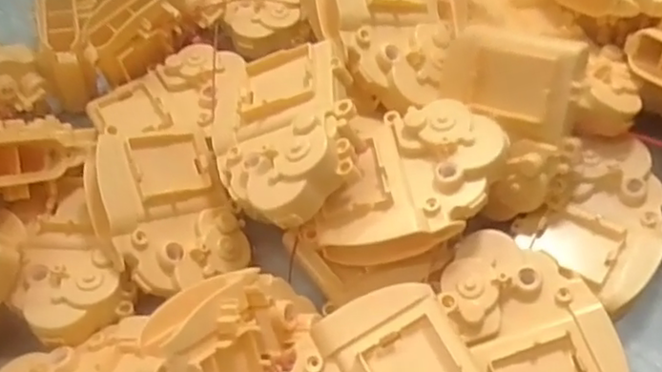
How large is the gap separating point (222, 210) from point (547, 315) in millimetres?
171

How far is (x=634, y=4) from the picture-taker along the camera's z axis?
0.342 m

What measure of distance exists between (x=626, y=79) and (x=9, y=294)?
0.335 meters

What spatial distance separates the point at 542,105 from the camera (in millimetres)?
322

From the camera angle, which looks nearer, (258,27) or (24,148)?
(24,148)

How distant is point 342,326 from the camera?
0.892 feet

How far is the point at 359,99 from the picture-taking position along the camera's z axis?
0.364 meters

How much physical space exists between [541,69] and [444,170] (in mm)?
68

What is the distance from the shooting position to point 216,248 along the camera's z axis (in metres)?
0.335

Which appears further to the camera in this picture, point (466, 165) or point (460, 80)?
point (460, 80)

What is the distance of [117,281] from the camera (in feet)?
1.069

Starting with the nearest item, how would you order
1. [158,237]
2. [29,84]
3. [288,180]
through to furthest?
[288,180] < [158,237] < [29,84]

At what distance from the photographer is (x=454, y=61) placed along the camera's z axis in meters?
0.348

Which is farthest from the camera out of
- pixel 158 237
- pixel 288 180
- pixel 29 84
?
pixel 29 84

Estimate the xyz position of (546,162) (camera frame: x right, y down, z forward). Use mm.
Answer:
(108, -12, 330)

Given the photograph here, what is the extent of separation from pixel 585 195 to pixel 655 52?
0.083 meters

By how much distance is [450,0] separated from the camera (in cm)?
40.7

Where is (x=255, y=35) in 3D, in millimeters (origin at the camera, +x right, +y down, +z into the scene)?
(-50, -99, 434)

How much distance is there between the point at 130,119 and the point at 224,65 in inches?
2.66

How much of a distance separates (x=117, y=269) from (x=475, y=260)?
0.177 meters

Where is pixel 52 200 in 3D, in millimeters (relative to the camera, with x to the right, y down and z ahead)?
(-152, 8, 358)

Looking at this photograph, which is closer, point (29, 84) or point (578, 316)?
point (578, 316)

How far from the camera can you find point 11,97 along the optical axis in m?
0.391
